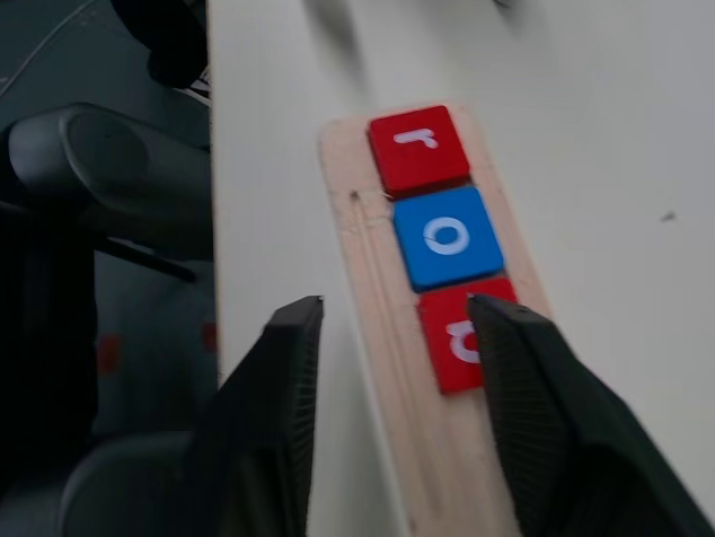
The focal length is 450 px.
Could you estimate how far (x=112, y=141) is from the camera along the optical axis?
0.324 meters

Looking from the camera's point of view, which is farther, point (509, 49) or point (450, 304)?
point (509, 49)

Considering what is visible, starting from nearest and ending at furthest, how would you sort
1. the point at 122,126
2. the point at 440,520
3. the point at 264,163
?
the point at 440,520 → the point at 264,163 → the point at 122,126

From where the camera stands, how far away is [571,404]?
6.3cm

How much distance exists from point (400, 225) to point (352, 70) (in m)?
0.081

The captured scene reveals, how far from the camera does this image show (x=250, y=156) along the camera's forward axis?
168 mm

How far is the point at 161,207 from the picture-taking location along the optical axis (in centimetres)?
36.6

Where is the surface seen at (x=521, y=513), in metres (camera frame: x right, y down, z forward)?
(0.028, 0.041, 0.075)

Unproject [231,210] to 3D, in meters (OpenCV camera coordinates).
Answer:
(-0.046, -0.021, 0.161)

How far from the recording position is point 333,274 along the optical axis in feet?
0.475

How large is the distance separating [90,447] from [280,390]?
0.294 meters

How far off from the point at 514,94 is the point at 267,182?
0.103 metres

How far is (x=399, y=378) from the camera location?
5.06 inches

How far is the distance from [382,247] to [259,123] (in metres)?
0.076

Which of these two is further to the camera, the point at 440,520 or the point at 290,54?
the point at 290,54

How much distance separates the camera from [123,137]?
332 mm

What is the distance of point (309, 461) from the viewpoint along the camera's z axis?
7.5 centimetres

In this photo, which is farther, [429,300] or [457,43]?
[457,43]

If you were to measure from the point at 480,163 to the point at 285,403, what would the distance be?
4.72 inches

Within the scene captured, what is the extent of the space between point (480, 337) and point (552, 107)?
0.392 feet

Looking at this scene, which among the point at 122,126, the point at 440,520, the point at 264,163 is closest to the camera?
the point at 440,520

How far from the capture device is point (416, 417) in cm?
12.5

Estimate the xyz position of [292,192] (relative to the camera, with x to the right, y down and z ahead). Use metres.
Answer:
(-0.023, -0.027, 0.159)
